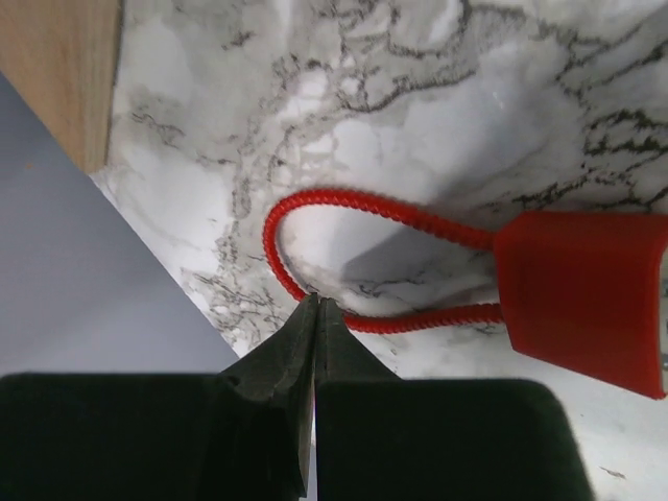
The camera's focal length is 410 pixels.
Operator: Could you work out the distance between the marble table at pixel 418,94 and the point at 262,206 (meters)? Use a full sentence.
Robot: Measured in 3D, the distance from the marble table at pixel 418,94 to the point at 262,206 is 0.089 m.
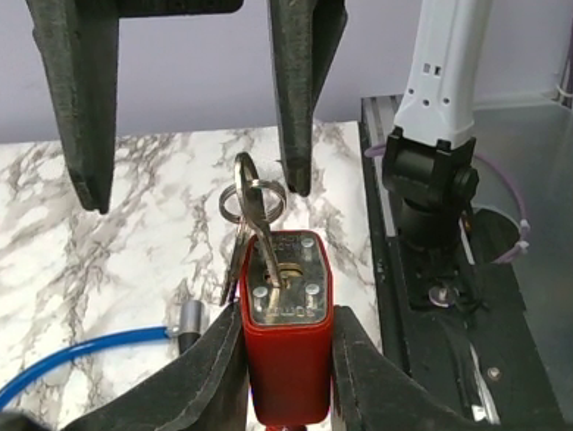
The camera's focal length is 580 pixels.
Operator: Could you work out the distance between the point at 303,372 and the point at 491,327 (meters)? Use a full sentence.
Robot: Measured in 3D, the distance from the point at 303,372 to the point at 491,327 is 0.478 m.
